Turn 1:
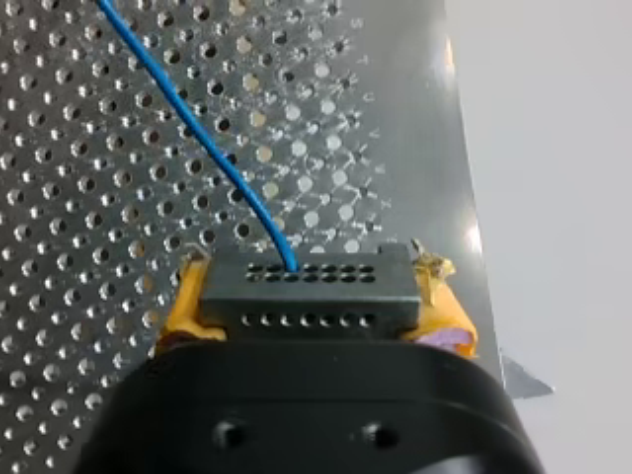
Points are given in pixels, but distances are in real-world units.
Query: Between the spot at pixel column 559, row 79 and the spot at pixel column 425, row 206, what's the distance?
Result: 4.5 in.
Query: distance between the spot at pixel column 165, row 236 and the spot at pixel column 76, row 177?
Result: 2.4 in.
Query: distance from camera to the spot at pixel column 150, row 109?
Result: 13.3 in.
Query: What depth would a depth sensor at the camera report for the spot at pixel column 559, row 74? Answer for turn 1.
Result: 14.4 in.
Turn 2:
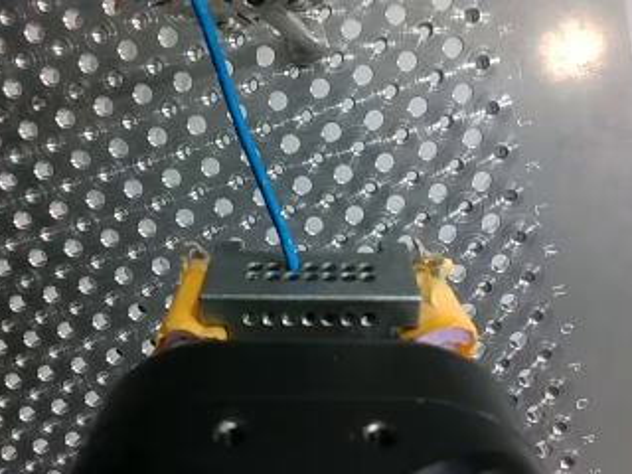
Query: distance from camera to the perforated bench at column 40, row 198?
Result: 11.7 in.
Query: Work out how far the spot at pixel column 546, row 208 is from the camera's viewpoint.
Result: 11.8 in.
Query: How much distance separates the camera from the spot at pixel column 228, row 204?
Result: 11.6 in.
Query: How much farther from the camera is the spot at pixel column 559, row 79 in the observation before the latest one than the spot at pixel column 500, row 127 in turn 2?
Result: 2.9 in.
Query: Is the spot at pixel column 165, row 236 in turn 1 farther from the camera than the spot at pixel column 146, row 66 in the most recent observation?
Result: Yes.
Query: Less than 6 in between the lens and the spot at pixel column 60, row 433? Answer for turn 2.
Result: No.
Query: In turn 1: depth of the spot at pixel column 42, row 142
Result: 13.6 in.
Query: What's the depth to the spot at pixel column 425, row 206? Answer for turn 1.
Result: 13.8 in.
